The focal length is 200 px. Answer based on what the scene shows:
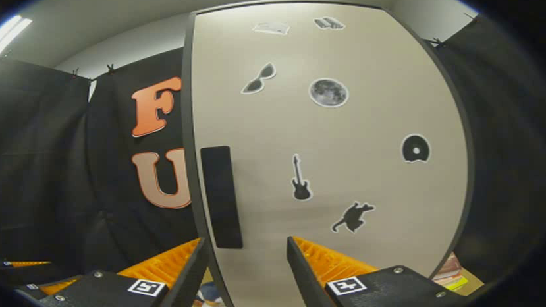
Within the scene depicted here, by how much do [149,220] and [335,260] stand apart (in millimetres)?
696

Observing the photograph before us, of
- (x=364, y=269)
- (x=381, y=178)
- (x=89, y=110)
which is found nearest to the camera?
(x=364, y=269)

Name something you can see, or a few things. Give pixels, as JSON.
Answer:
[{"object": "pale beige door", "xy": [350, 247]}, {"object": "black vertical bar handle", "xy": [221, 197]}]

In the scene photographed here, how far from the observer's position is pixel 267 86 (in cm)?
20.3

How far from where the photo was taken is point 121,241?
0.510 metres

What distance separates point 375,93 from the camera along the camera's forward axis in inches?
7.62

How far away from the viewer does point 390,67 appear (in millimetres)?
190

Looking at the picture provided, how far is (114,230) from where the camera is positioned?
503 mm

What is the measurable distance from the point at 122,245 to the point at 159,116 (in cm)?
58.2

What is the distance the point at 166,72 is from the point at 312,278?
0.764 meters

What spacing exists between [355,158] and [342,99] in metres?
0.071

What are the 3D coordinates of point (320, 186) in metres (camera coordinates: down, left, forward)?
(0.037, -0.049, 0.198)

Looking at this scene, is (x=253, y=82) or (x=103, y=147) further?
(x=103, y=147)

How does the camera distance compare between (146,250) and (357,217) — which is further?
(146,250)

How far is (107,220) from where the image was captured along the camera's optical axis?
1.537 feet

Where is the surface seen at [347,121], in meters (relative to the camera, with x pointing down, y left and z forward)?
(-0.039, -0.079, 0.197)

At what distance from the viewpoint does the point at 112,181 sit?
51.6 cm

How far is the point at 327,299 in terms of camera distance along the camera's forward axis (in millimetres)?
60
